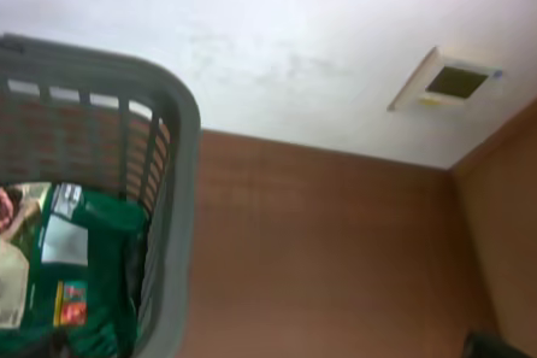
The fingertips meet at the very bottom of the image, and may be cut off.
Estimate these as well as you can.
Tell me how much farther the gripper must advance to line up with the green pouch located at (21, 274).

0.259 m forward.

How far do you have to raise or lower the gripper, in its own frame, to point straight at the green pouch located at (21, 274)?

Shift 0.159 m down.

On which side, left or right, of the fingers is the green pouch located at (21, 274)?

That's left.

